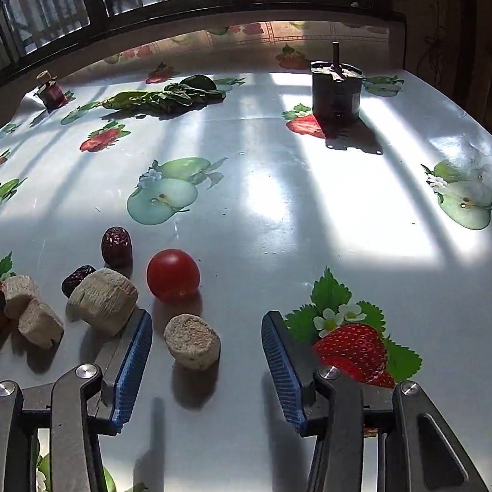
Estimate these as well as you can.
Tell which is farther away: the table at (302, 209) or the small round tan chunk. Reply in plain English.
That would be the table.
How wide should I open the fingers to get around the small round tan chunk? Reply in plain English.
I'd say 0.030 metres.
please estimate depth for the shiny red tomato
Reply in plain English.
That's 0.150 metres.
